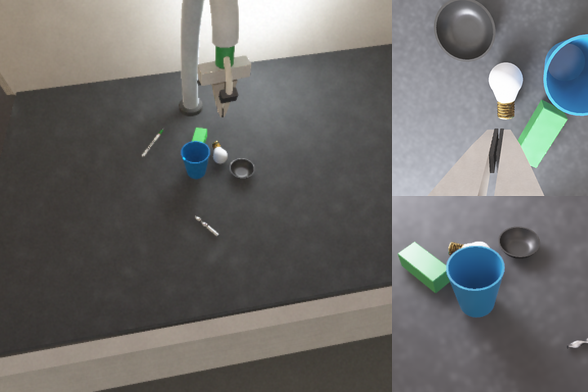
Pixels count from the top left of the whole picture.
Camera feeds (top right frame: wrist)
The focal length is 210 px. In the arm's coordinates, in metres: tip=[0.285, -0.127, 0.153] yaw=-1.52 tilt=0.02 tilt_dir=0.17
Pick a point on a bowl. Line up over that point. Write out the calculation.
Bowl: pixel (464, 30)
Spot straight below the gripper: (510, 73)
Offset right in the picture ≈ -0.064 m
Offset up in the picture ≈ 0.052 m
Picture right, in the arm's axes = (cos(yaw), sin(yaw)) = (cos(-1.52), sin(-1.52)) = (0.051, -0.999)
Picture up, in the arm's axes = (-sin(yaw), cos(yaw)) = (0.999, 0.051)
Move = offset right · picture right + offset up · picture up = -0.064 · (0.051, -0.999) + 0.052 · (0.999, 0.051) = (0.049, 0.067) m
Goal = tip + move = (0.285, -0.127) + (0.049, 0.067) = (0.334, -0.060) m
Distance to move = √(0.049² + 0.067²) = 0.083 m
Already lined up (within 0.02 m)? 0.083 ≥ 0.02, so no
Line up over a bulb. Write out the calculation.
Bulb: pixel (505, 87)
Spot straight below the gripper: (510, 73)
Offset right in the picture ≈ -0.007 m
Offset up in the picture ≈ -0.019 m
Picture right, in the arm's axes = (cos(yaw), sin(yaw)) = (cos(-1.52), sin(-1.52)) = (0.051, -0.999)
Picture up, in the arm's axes = (-sin(yaw), cos(yaw)) = (0.999, 0.051)
Move = offset right · picture right + offset up · picture up = -0.007 · (0.051, -0.999) + (-0.019) · (0.999, 0.051) = (-0.019, 0.006) m
Goal = tip + move = (0.285, -0.127) + (-0.019, 0.006) = (0.266, -0.121) m
Distance to move = √((-0.019)² + 0.006²) = 0.01992 m
Already lined up (within 0.02 m)? 0.01992 < 0.02, so yes
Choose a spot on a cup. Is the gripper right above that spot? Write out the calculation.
Cup: pixel (584, 74)
Spot straight below the gripper: (510, 73)
Offset right in the picture ≈ 0.104 m
Offset up in the picture ≈ -0.008 m
Picture right, in the arm's axes = (cos(yaw), sin(yaw)) = (cos(-1.52), sin(-1.52)) = (0.051, -0.999)
Picture up, in the arm's axes = (-sin(yaw), cos(yaw)) = (0.999, 0.051)
Move = offset right · picture right + offset up · picture up = 0.104 · (0.051, -0.999) + (-0.008) · (0.999, 0.051) = (-0.003, -0.104) m
Goal = tip + move = (0.285, -0.127) + (-0.003, -0.104) = (0.282, -0.231) m
Distance to move = √((-0.003)² + (-0.104)²) = 0.104 m
Lined up (within 0.02 m)? 0.104 ≥ 0.02, so no
